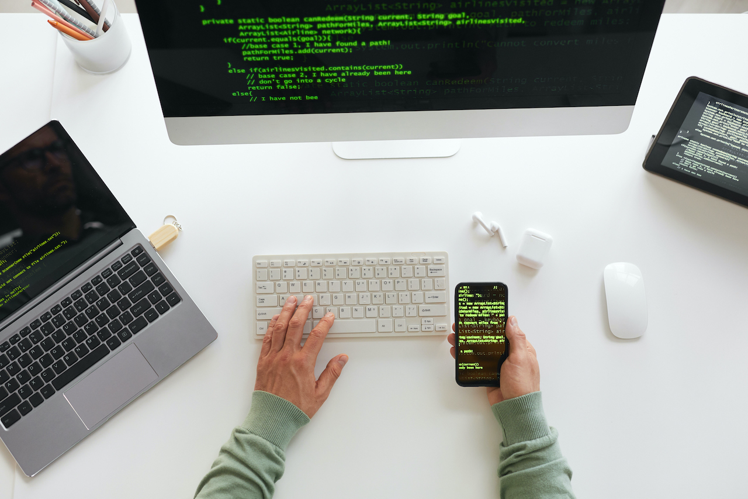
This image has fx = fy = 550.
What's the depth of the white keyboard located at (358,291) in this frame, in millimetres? 799
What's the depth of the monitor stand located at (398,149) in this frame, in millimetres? 847
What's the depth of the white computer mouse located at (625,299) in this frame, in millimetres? 789
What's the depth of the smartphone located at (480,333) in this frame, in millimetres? 775
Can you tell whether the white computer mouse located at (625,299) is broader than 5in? no
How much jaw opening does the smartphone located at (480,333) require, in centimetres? 7.1
